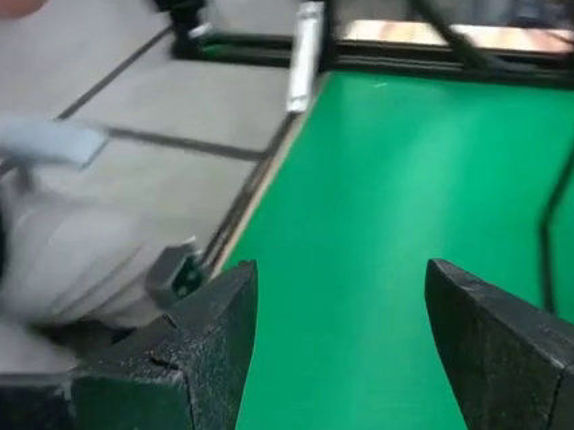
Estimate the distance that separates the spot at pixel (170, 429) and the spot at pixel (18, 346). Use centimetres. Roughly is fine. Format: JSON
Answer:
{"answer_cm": 71}
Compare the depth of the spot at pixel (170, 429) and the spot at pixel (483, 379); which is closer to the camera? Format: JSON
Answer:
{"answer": "spot at pixel (170, 429)"}
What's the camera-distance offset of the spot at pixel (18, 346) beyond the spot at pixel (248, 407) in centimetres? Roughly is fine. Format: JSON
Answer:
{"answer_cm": 30}
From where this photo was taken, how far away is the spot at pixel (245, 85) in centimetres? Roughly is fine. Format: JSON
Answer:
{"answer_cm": 225}
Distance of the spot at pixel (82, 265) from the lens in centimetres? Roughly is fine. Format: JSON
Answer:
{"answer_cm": 73}
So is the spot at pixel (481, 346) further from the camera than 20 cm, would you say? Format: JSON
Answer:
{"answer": false}
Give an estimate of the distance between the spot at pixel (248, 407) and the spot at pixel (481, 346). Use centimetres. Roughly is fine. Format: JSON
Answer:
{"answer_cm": 30}
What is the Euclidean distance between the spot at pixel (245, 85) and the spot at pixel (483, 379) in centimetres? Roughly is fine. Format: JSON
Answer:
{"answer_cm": 229}
